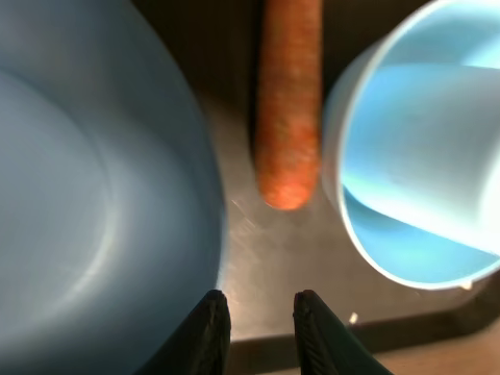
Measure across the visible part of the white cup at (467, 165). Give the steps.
Physical size: about 6.0 cm
Endpoints: (461, 242), (477, 67)
Size in the image = sqrt((477 - 461)^2 + (242 - 67)^2) = 176 px
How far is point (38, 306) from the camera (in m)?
0.15
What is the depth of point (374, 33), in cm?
15.8
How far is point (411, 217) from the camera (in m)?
0.13
